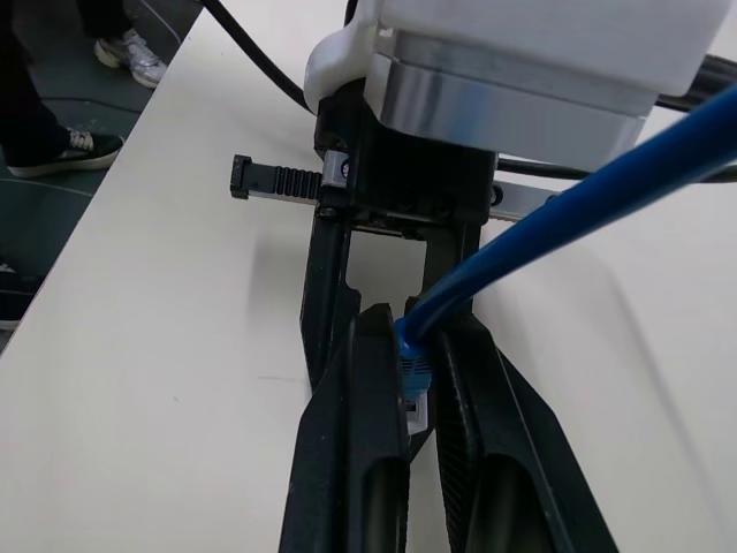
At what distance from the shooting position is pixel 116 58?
1.033 metres

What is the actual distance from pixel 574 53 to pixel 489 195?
60 millimetres

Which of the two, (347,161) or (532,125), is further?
(347,161)

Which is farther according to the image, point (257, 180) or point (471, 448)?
point (257, 180)

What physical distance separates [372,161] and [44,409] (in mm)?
130

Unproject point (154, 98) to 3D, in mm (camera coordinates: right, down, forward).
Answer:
(-104, -91, 222)

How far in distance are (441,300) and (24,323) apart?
0.157 m

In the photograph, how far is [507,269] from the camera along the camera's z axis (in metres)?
0.062

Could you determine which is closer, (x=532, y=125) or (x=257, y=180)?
(x=532, y=125)

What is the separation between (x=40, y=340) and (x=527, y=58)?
0.171 m

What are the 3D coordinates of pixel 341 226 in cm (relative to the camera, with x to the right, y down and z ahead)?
(-0.6, -1.5, 12.8)

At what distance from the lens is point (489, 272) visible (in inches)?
2.50

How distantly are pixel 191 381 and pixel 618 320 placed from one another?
190 millimetres

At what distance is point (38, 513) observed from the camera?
128 mm

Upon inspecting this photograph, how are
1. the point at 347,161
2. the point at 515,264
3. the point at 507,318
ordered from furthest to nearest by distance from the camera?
the point at 507,318 > the point at 347,161 > the point at 515,264

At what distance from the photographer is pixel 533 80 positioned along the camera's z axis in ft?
0.221

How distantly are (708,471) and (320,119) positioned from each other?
0.664 feet

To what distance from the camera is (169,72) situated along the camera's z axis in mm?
236

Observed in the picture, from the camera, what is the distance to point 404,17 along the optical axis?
0.062m

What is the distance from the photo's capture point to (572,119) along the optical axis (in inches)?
2.79

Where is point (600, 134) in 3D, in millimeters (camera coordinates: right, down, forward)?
(38, -24, 72)

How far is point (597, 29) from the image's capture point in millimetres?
63

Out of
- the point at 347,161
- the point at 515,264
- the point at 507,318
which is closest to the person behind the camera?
the point at 515,264
